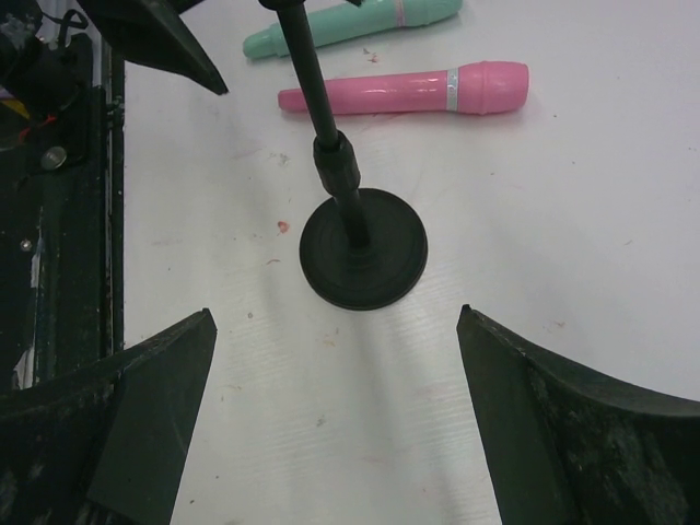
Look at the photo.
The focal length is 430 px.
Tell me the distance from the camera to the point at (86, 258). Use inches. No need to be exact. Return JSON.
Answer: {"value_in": 16}
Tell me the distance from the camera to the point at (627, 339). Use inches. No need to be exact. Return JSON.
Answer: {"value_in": 13}
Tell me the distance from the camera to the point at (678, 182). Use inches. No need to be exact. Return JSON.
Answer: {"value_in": 14}
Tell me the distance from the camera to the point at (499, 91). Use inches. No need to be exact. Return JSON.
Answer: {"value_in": 15}
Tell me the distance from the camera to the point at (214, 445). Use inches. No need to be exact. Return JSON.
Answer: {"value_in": 13}
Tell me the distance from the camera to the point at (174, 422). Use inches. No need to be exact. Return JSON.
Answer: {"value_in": 5}
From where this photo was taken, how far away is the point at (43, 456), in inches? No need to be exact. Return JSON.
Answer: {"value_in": 3}
